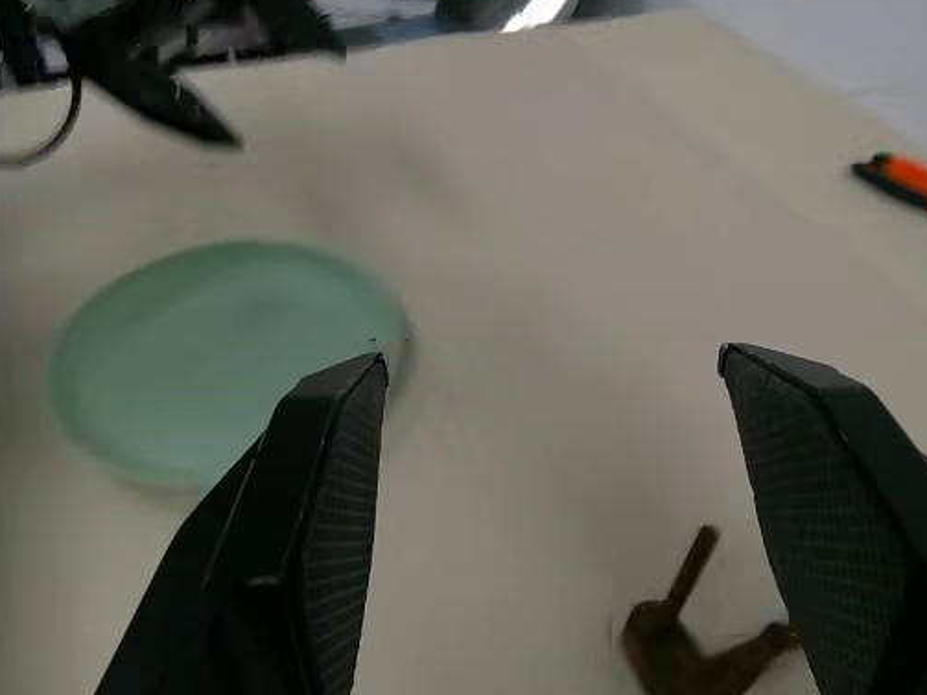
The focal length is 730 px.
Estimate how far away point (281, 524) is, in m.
0.065
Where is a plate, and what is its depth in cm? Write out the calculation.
Position in the image: (172, 367)
Opposite edges: (77, 441), (345, 262)
Size in the image = √((345 - 77)² + (441 - 262)²) = 322 px
Real size ≈ 17.6 cm
Depth = focal length · real size / size in the image = 730 · 17.6 / 322 = 39.9 cm
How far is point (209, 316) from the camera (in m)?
0.429
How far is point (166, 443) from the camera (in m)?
0.364
